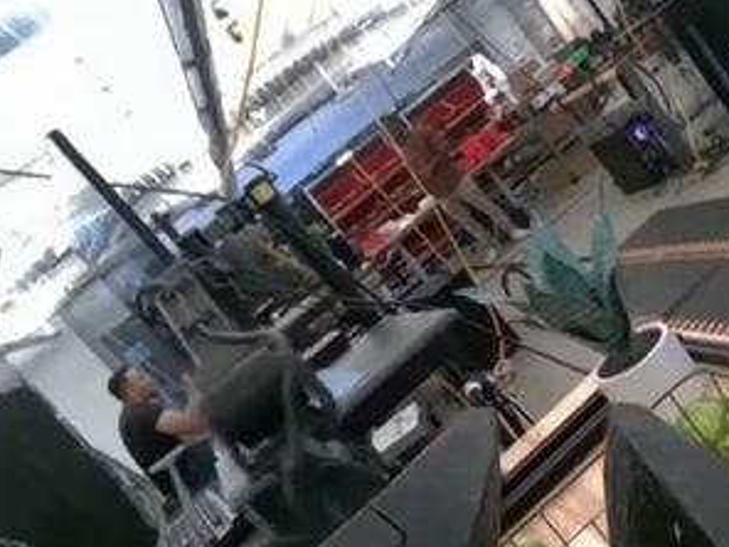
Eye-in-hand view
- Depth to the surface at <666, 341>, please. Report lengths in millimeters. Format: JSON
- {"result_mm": 778}
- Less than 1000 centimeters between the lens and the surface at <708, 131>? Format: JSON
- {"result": true}
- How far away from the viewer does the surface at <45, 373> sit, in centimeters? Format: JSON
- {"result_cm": 429.3}
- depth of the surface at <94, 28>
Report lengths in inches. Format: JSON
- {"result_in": 163.5}
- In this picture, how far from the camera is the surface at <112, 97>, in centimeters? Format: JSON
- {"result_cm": 436.6}
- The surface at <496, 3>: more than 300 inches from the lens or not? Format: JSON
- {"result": false}
